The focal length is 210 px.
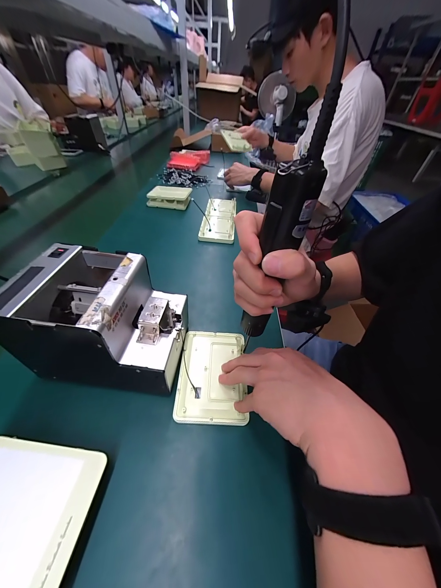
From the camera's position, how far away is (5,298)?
20.8cm

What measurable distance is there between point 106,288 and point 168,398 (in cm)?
17.0

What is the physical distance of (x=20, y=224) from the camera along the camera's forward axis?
0.69 m

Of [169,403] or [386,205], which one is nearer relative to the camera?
[169,403]

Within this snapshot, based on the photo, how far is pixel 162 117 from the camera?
221.1 cm

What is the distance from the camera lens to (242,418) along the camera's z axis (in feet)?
0.89

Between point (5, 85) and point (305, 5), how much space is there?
145.5 centimetres

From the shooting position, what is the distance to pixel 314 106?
0.69m

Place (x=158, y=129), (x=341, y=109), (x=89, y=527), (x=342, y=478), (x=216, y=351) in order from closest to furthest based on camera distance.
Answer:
(x=342, y=478) < (x=89, y=527) < (x=216, y=351) < (x=341, y=109) < (x=158, y=129)

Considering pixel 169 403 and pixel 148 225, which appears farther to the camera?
pixel 148 225

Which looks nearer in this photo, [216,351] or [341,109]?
[216,351]

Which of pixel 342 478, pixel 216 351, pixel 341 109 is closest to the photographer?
pixel 342 478

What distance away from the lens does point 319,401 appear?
162 millimetres

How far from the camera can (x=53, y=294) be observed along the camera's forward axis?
0.25 metres

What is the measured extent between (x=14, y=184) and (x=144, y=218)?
86.7cm

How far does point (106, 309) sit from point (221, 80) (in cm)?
274.1

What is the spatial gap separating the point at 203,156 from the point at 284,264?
1.19m

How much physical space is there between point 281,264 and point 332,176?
0.58m

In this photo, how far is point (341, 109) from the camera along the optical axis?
550 millimetres

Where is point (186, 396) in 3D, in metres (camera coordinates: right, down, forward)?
(-0.045, 0.136, 0.280)

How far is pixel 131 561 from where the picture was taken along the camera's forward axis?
19.2 cm

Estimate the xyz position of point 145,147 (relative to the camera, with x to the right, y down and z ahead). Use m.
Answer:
(-0.451, -0.880, 1.263)

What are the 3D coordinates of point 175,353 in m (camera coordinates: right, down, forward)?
(-0.063, 0.083, 0.293)
